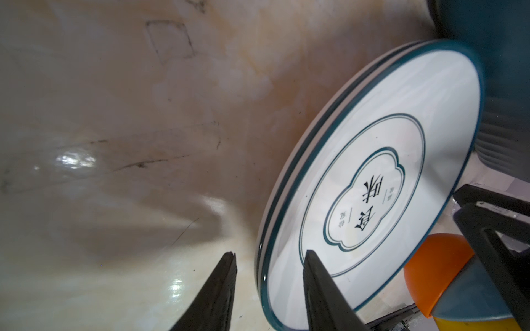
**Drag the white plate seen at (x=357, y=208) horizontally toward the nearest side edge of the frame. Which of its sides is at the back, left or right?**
left

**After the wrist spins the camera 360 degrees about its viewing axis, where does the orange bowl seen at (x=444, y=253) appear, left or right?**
right

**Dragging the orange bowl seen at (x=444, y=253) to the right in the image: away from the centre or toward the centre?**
away from the centre

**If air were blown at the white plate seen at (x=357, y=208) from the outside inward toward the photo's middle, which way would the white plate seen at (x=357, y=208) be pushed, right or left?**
left

